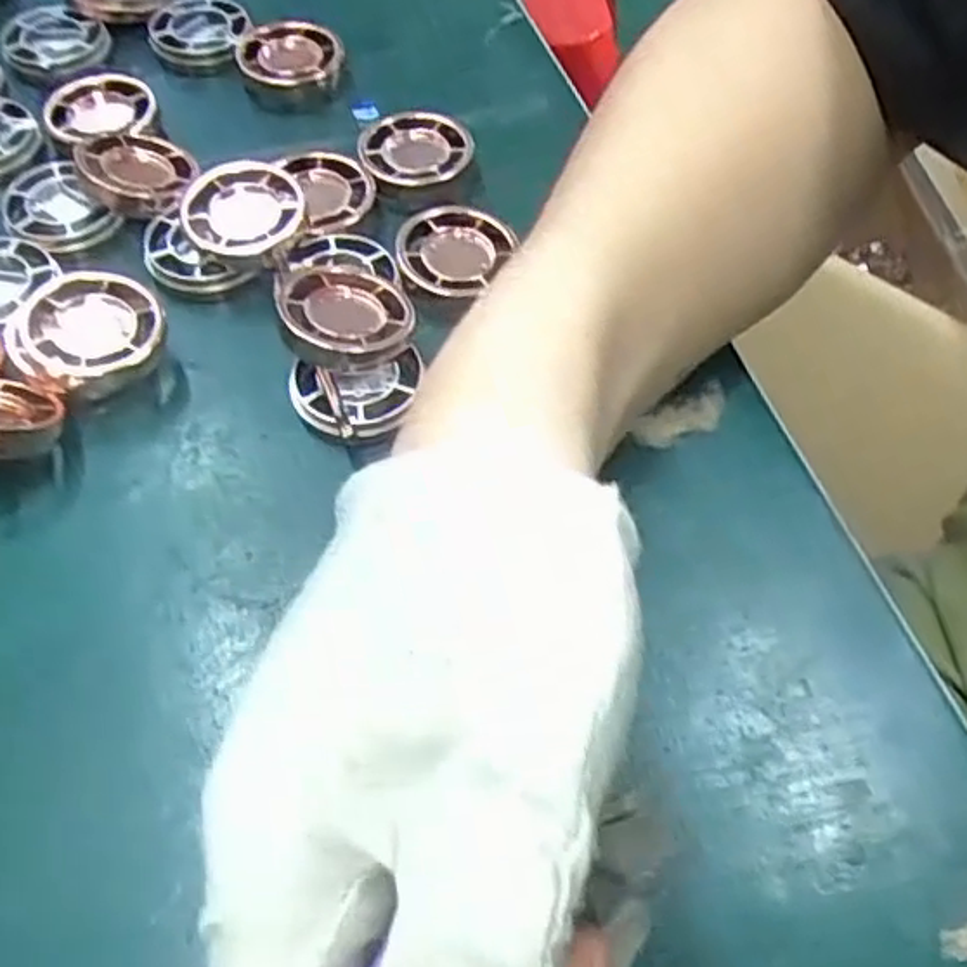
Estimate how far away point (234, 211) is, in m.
0.31
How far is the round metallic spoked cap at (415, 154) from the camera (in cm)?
35.4
